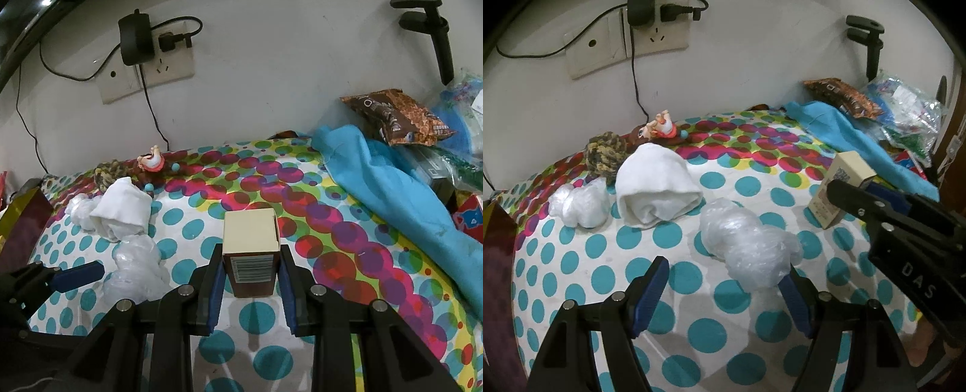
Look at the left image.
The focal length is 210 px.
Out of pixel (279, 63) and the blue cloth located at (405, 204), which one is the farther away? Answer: pixel (279, 63)
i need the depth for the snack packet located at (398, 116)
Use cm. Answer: approx. 17.6 centimeters
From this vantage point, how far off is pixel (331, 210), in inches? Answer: approx. 7.3 inches
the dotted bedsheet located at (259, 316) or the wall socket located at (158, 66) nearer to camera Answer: the dotted bedsheet
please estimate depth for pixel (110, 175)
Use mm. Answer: approx. 210 millimeters
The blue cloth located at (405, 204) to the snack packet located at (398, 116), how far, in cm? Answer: approx. 11.5 centimeters
